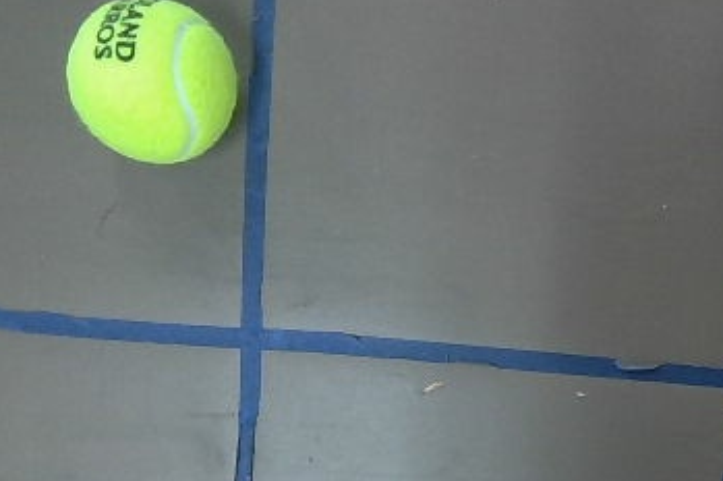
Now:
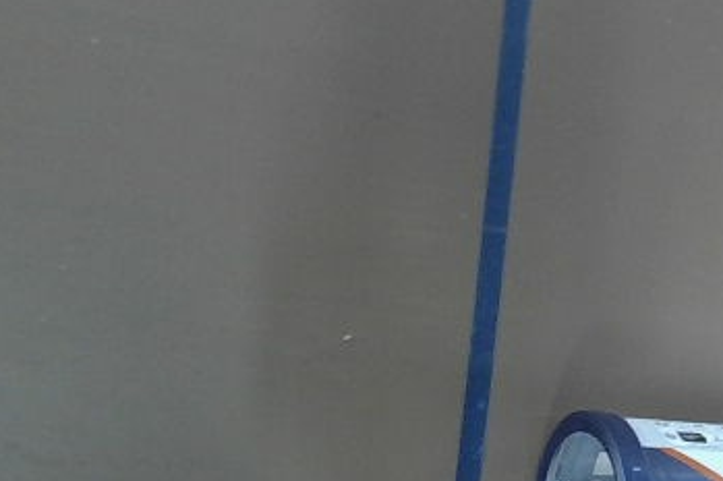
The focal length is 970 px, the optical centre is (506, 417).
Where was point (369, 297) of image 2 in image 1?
[684, 176]
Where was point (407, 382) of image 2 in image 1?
[710, 241]
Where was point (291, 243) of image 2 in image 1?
[628, 137]
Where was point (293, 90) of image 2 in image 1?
[633, 24]
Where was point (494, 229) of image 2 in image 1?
out of view
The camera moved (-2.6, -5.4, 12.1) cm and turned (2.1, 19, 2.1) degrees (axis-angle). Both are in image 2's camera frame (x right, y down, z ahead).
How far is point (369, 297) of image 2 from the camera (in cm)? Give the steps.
Same point in image 1: (684, 176)
Lens distortion: small
Corrected for the turn = (684, 176) rotated by (-2.1, -19, -2.1) degrees = (351, 214)
Parallax in y = 214 - 297 = -83 px
Pixels from centre = 214 - 417 = -203 px
Depth = (focal length * move down - pixels from centre * move ahead) / parallax = (970 * (-5.4) - (-203) * 12.1) / (-83) = (-5238 - (-2456.3)) / (-83) = -2781.7 / (-83) = 33.5 cm
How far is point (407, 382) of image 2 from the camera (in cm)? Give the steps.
Same point in image 1: (710, 241)
Lens distortion: small
Corrected for the turn = (710, 241) rotated by (-2.1, -19, -2.1) degrees = (379, 278)
Parallax in y = 278 - 382 = -104 px
Pixels from centre = 278 - 417 = -139 px
Depth = (focal length * move down - pixels from centre * move ahead) / parallax = (970 * (-5.4) - (-139) * 12.1) / (-104) = (-5238 - (-1681.9)) / (-104) = -3556.1 / (-104) = 34.2 cm
